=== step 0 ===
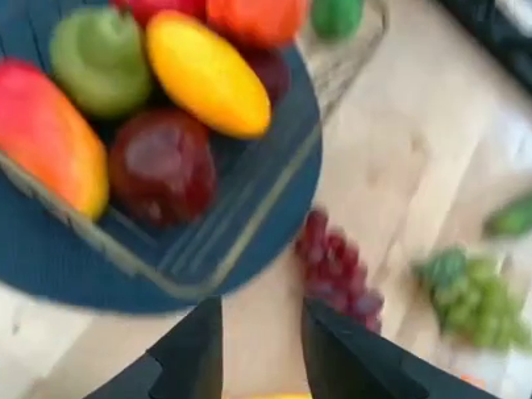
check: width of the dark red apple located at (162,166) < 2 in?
No
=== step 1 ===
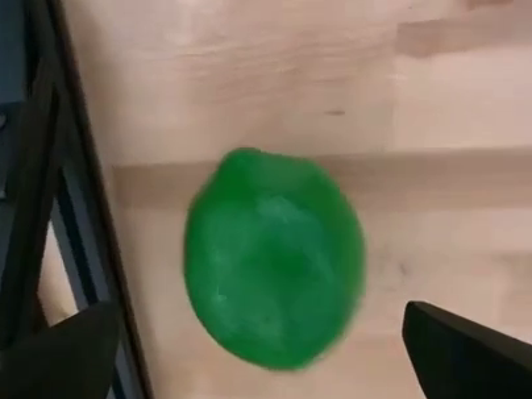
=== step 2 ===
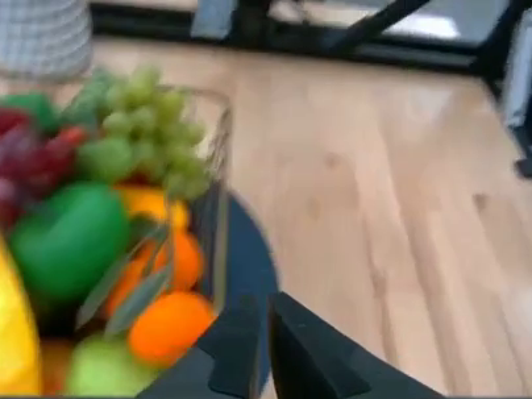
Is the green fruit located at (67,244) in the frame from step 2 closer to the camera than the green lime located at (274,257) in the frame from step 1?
No
